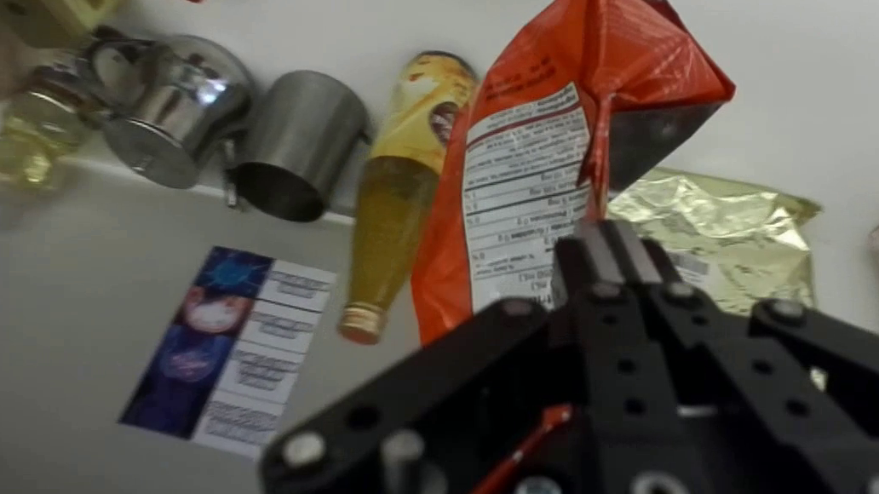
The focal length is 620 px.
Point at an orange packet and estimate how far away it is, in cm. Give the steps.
Location: (529, 120)
Endpoints: (414, 309), (672, 10)
Apparent span = sqrt((672 - 414)^2 + (309 - 10)^2) = 395 px
Actual span ≈ 12.7 cm
Distance = focal length * actual span / apparent span = 620 * 12.7 / 395 = 19.9 cm
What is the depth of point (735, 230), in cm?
62.2
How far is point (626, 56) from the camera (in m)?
0.188
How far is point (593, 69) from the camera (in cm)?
18.8
